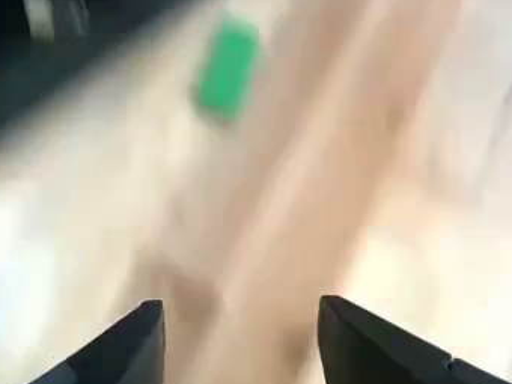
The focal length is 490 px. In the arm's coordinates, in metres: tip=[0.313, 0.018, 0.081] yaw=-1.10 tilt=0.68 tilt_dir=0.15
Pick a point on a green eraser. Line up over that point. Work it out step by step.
Green eraser: pixel (231, 64)
Where the gripper would land: (174, 346)
Gap right in the image ≈ 0.021 m
Gap up in the image ≈ 0.121 m
Image right, in the arm's axes = (cos(yaw), sin(yaw)) = (cos(-1.10), sin(-1.10)) = (0.454, -0.891)
Image up, in the arm's axes = (-sin(yaw), cos(yaw)) = (0.891, 0.454)
Move = gap right · image right + gap up · image up = 0.021 · (0.454, -0.891) + 0.121 · (0.891, 0.454) = (0.117, 0.036) m
Target = tip + move = (0.313, 0.018) + (0.117, 0.036) = (0.430, 0.054) m
Distance to move = √(0.117² + 0.036²) = 0.122 m
Lined up before the move (within 0.02 m)? 0.122 ≥ 0.02, so no
